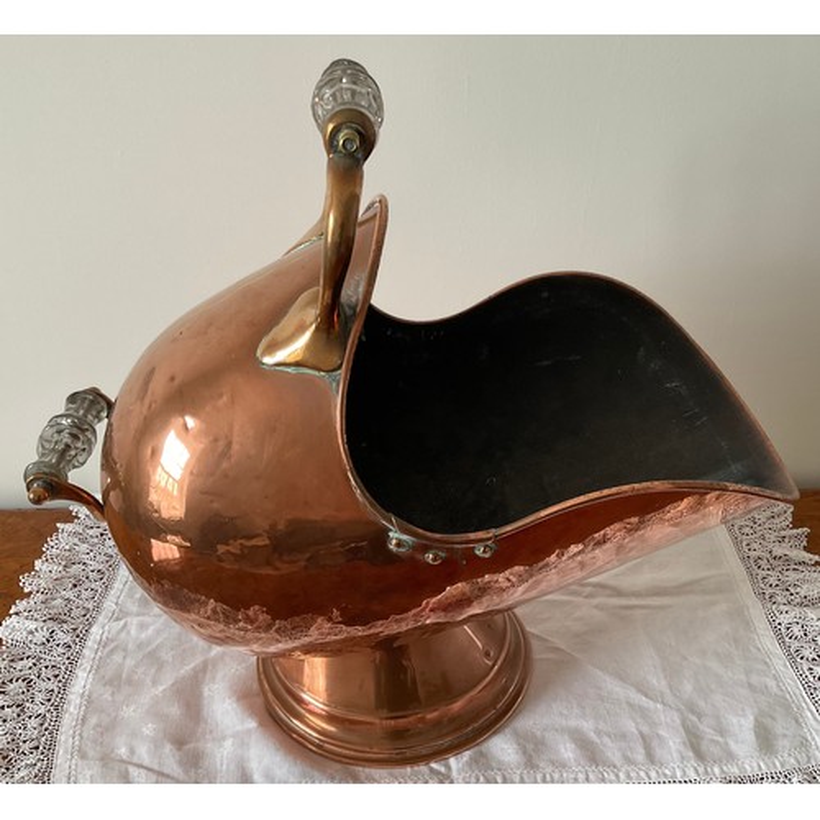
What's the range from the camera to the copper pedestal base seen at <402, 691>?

Roughly 866 mm.

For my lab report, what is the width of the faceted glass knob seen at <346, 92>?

About 36 mm across.

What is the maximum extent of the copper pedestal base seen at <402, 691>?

Around 166 mm, longest side.

